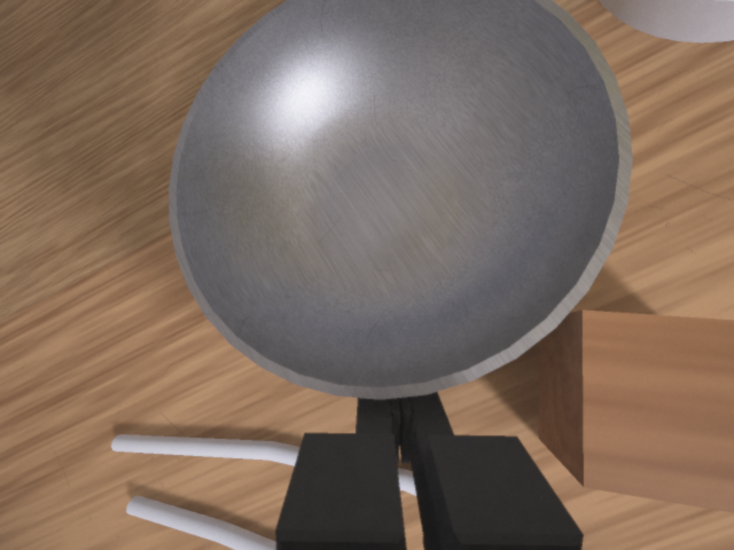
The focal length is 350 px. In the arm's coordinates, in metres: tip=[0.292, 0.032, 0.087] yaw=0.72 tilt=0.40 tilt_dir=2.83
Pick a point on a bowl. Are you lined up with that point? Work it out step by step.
Bowl: at (399, 188)
Where the gripper would land: (395, 384)
Gap right in the picture ≈ 0.002 m
Gap up in the picture ≈ 0.078 m
Picture right, in the arm's axes = (cos(yaw), sin(yaw)) = (cos(0.72), sin(0.72)) = (0.752, 0.659)
Picture up, in the arm's axes = (-sin(yaw), cos(yaw)) = (-0.659, 0.752)
Move = gap right * picture right + gap up * picture up = 0.002 * (0.752, 0.659) + 0.078 * (-0.659, 0.752) = (-0.050, 0.060) m
New position = tip + move = (0.292, 0.032) + (-0.050, 0.060) = (0.242, 0.092) m
Distance to move = sqrt((-0.050)^2 + 0.060^2) = 0.078 m
Lined up (within 0.02 m)? 0.078 >= 0.02, so no
